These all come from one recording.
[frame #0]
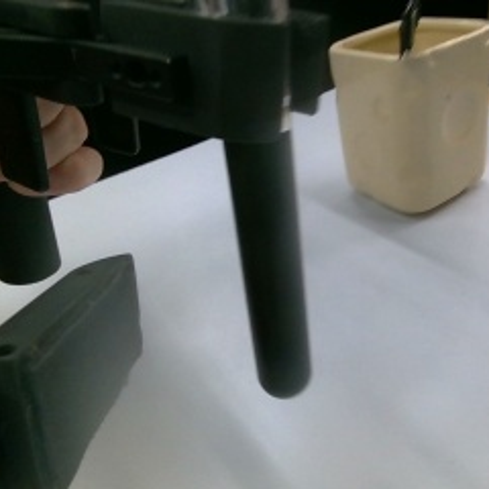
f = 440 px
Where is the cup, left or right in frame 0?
right
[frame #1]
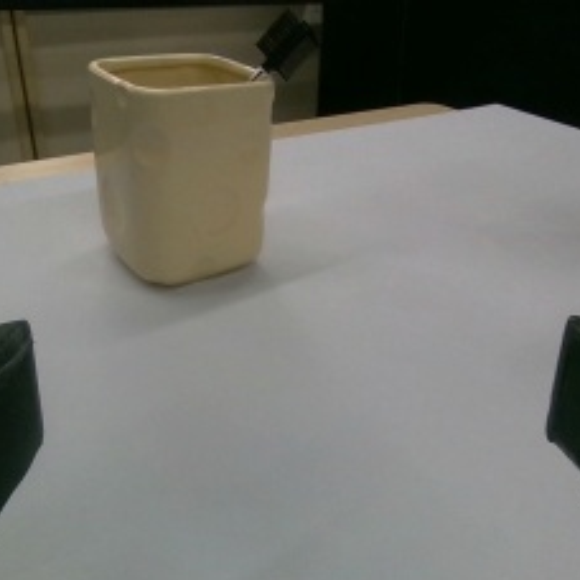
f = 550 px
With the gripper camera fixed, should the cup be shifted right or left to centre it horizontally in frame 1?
right
